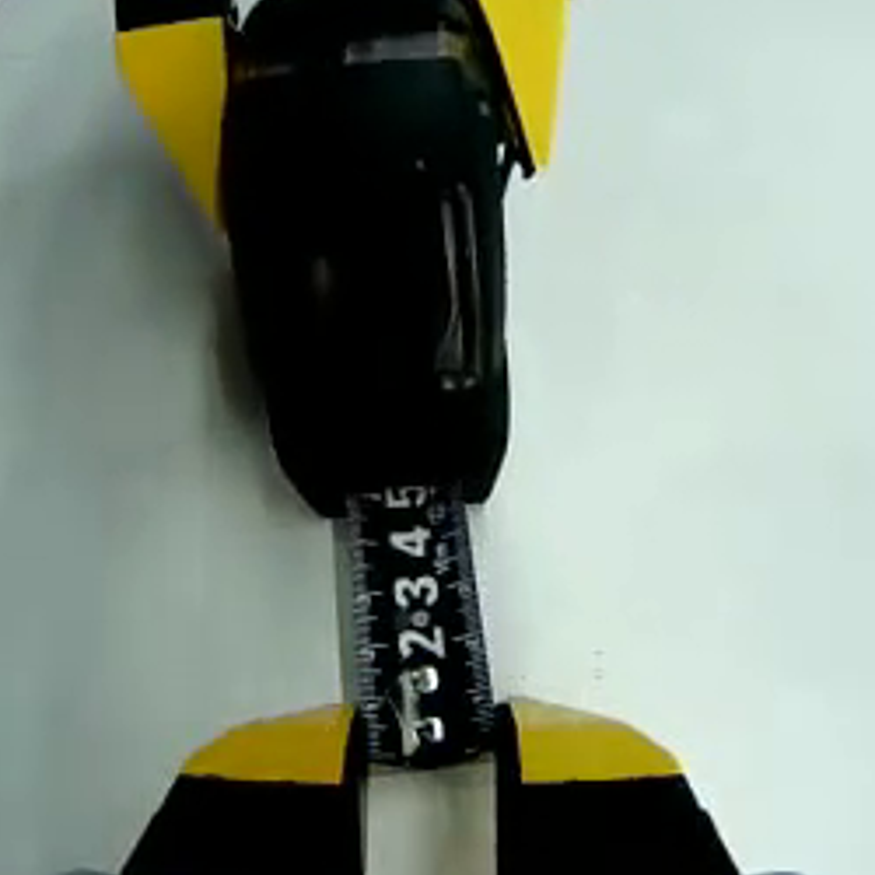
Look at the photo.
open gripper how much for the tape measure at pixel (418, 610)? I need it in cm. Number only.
2.4
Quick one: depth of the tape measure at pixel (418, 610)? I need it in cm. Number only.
12.7
